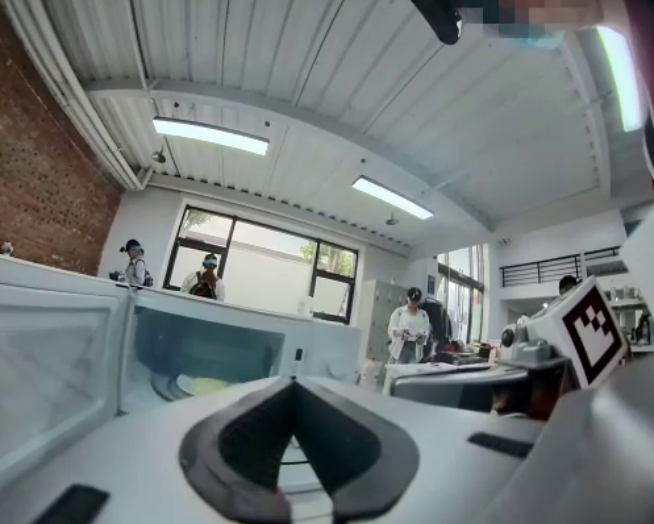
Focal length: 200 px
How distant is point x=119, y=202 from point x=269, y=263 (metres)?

About 2.703 m apart.

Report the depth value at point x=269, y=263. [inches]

129.0 in from the camera.

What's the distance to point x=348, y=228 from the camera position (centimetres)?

Looks like 374.9 cm.

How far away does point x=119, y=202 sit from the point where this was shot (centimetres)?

Somewhere near 199.5 cm.

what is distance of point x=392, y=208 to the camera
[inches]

Somewhere near 123.3 in.

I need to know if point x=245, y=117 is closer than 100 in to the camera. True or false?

True.

